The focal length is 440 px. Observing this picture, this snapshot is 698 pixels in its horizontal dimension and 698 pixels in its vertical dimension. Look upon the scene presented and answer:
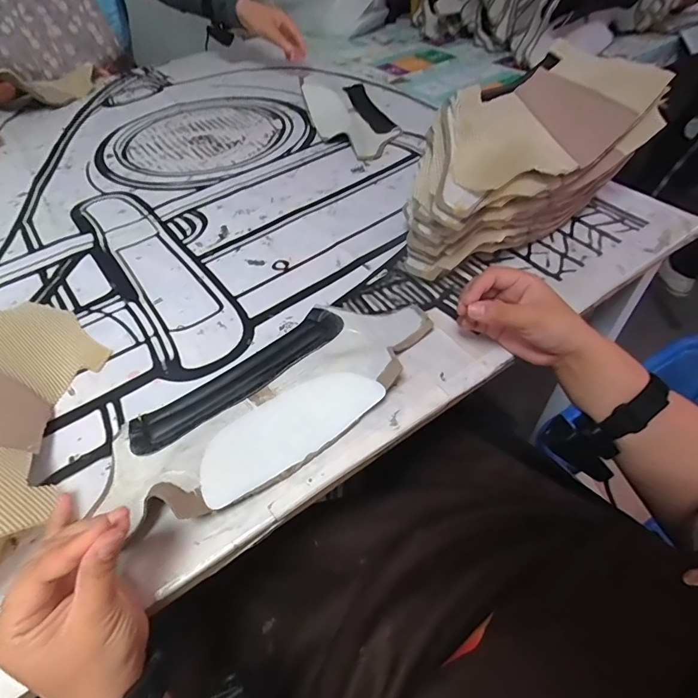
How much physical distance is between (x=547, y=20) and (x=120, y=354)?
110.4cm

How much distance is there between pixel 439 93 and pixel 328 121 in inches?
10.21

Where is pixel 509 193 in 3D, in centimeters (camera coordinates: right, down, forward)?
(15.9, -15.5, 44.0)

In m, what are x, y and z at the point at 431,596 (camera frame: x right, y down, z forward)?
(0.073, 0.220, 0.392)

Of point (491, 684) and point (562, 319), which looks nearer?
point (491, 684)

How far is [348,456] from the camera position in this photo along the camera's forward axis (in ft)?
1.242

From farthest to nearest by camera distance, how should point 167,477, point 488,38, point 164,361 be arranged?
point 488,38 > point 164,361 > point 167,477

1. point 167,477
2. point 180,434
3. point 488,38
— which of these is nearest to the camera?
point 167,477

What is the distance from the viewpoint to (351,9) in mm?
1200

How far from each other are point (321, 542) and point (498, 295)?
350 millimetres

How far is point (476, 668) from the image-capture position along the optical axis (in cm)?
26.1

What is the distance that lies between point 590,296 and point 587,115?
9.82 inches

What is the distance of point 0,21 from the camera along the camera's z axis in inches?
42.38

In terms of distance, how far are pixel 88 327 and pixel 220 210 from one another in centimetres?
26.0

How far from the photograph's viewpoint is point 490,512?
0.481 m

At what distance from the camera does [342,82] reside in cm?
94.2

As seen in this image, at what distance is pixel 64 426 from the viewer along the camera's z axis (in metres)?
0.408

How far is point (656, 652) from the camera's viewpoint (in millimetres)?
226

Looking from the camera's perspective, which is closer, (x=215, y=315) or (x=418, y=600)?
(x=418, y=600)

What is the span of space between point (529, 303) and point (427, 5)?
4.082 ft

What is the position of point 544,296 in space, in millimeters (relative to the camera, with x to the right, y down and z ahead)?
(178, -48, 403)

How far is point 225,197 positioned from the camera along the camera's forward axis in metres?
0.682
